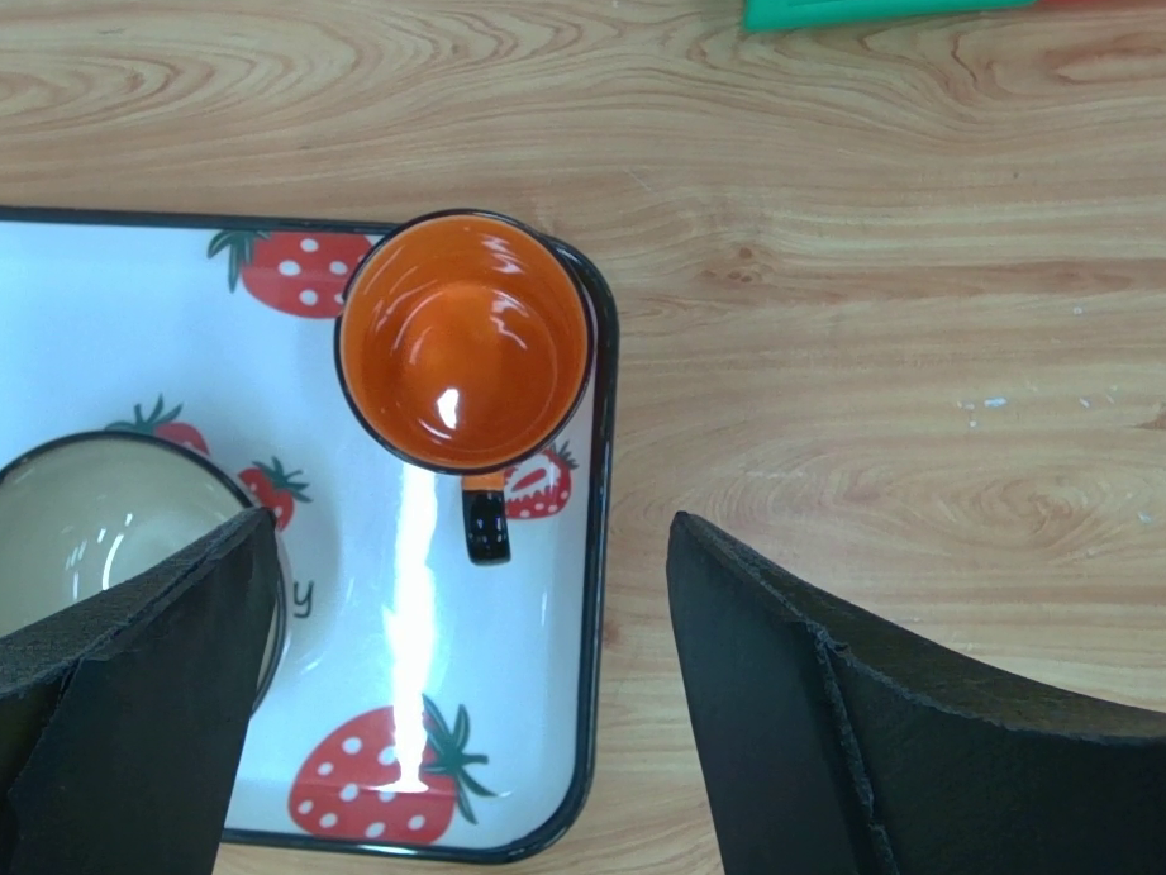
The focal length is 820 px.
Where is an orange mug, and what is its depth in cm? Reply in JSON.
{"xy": [467, 317], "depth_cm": 35.4}
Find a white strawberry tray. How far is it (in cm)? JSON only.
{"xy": [23, 327], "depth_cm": 37.1}
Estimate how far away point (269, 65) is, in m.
0.375
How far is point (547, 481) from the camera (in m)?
0.357
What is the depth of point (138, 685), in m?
0.087
